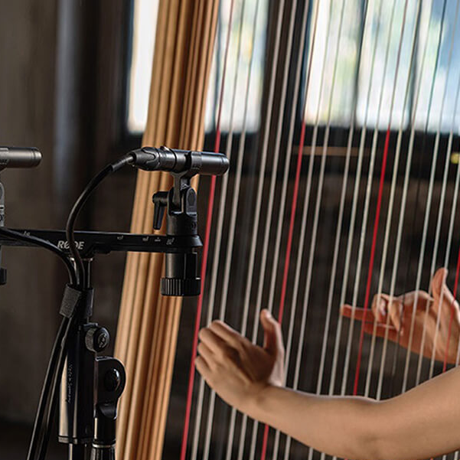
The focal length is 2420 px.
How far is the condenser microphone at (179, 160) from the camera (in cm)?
230.5
